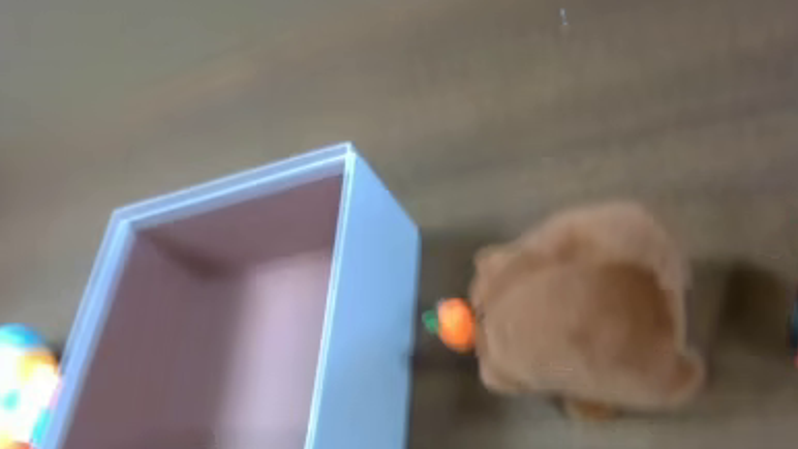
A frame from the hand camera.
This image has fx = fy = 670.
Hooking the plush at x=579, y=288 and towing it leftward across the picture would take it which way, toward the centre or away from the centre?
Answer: Toward the centre
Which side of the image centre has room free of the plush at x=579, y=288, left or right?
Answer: Left
